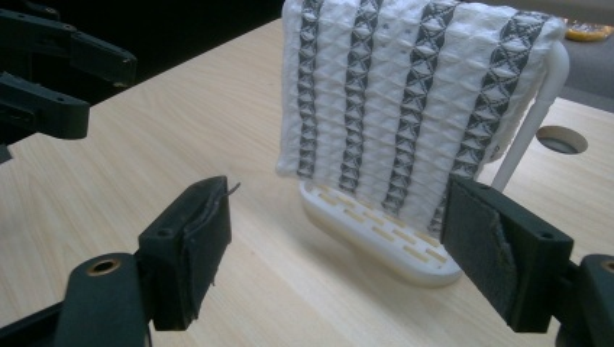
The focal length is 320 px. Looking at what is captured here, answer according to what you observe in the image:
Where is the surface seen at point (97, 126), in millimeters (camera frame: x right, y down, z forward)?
(-298, -67, 446)

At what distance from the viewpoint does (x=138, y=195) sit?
0.350 metres

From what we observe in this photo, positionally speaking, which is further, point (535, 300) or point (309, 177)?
point (309, 177)

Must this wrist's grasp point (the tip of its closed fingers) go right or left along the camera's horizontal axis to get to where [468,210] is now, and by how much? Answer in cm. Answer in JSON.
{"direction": "right", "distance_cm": 3.5}

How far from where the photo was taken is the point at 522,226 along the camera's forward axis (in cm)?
6.8

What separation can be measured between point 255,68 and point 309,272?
1.213 ft

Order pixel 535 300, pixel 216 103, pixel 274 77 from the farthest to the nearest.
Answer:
pixel 274 77, pixel 216 103, pixel 535 300

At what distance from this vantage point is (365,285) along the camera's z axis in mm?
260

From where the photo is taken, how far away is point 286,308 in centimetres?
25.3

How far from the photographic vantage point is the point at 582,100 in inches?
52.28

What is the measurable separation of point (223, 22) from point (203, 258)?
1.208 meters

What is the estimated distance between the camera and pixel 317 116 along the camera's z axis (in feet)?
0.710

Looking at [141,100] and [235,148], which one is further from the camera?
[141,100]

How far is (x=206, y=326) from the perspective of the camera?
24.9cm

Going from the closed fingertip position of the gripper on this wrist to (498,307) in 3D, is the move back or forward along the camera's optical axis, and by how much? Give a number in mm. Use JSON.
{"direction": "back", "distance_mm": 39}

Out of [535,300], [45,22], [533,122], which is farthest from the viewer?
[45,22]

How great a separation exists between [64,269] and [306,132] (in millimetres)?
267

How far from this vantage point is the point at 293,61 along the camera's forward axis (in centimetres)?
20.2

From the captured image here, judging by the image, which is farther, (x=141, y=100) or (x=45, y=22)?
(x=141, y=100)

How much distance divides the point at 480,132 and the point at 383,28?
71 millimetres

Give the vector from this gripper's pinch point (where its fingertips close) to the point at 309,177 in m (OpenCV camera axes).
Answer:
(-0.007, -0.003, 0.139)

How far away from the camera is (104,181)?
37.0 cm

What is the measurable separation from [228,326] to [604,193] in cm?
36.4

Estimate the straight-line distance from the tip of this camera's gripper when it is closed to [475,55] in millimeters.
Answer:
92

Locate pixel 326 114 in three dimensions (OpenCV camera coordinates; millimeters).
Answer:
(14, -39, 212)

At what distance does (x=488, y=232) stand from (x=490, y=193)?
0.012 meters

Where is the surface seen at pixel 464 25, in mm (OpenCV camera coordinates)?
(69, -65, 138)
